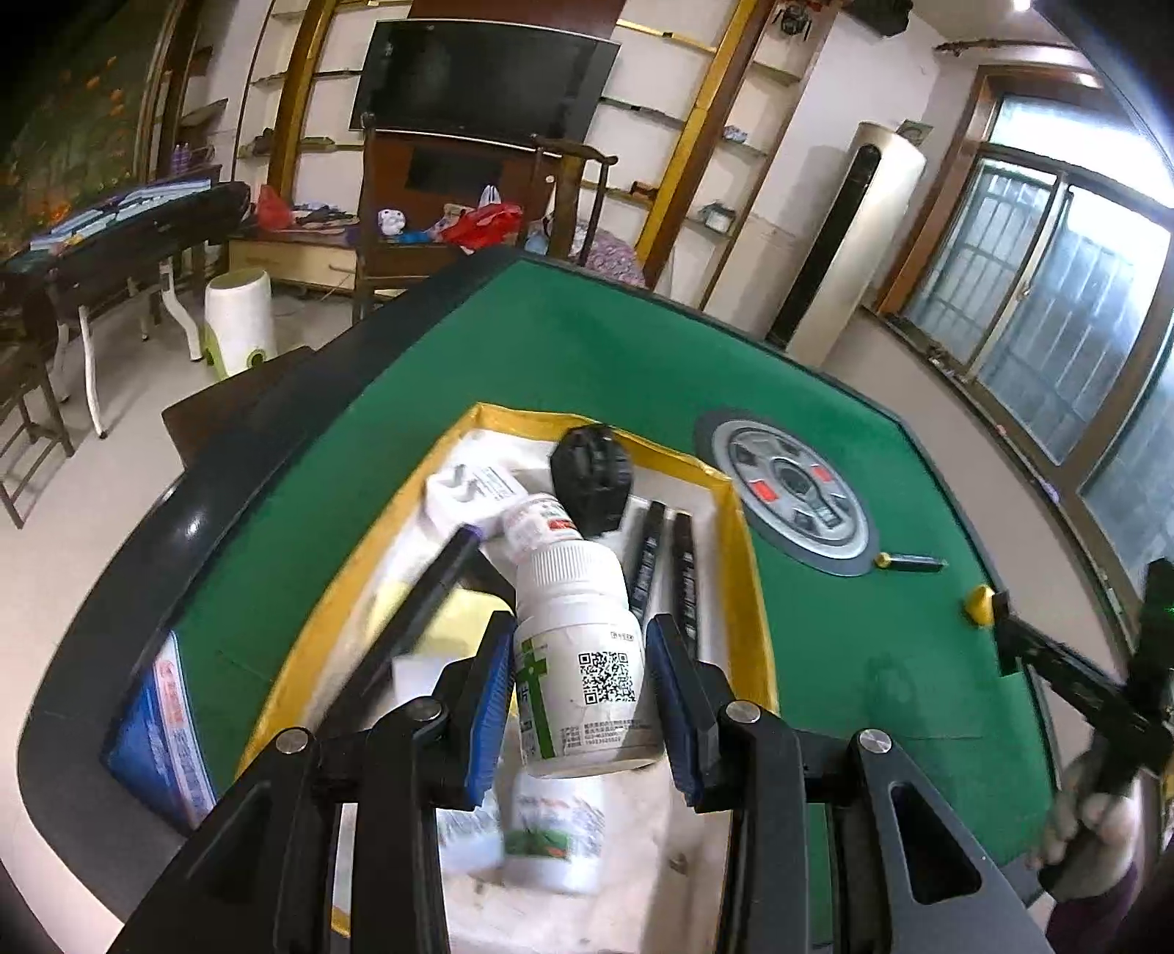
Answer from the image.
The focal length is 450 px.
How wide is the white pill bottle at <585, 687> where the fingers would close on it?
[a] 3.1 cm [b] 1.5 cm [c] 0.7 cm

a

